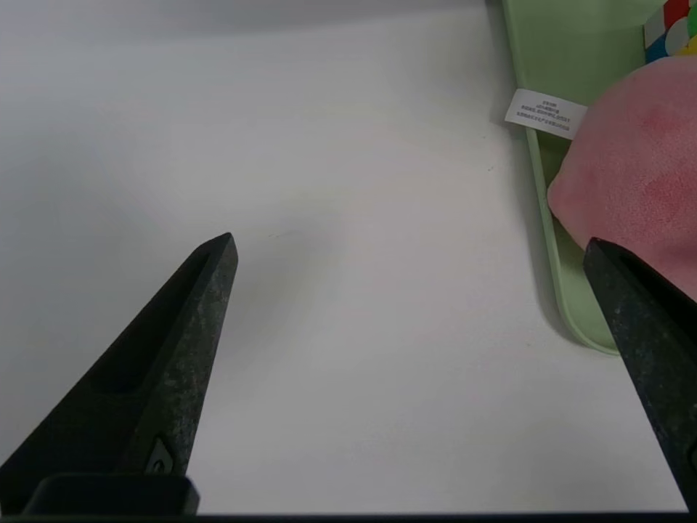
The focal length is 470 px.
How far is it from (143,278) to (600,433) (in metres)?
0.270

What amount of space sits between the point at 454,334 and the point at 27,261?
24.1 centimetres

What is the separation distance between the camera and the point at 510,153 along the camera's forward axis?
27.6 cm

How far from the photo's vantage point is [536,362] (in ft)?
0.851

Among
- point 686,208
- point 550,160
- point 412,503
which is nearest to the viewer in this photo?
point 686,208

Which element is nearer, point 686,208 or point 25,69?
point 686,208

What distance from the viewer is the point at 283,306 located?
0.863 feet

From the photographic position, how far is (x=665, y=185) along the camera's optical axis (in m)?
0.200

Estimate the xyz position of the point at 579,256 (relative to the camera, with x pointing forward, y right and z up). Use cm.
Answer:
(26.6, 13.5, 0.3)

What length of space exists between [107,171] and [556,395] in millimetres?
285

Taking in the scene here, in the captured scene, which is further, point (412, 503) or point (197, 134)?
point (197, 134)

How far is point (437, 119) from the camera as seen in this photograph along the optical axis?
27.8 cm

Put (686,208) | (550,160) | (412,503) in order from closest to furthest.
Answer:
(686,208), (412,503), (550,160)

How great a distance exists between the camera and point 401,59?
0.283 m

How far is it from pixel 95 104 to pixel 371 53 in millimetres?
165

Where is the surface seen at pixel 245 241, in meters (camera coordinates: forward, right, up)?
(0.268, -0.058, 0.011)

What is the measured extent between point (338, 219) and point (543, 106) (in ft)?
0.436

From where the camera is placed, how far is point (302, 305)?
26.3cm

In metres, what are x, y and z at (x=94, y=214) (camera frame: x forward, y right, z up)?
(0.269, -0.143, 0.026)

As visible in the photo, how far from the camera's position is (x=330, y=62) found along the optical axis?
0.283 m

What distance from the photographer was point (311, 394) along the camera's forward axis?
0.257 meters

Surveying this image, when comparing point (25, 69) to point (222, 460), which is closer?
point (222, 460)

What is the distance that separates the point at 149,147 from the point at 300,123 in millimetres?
87
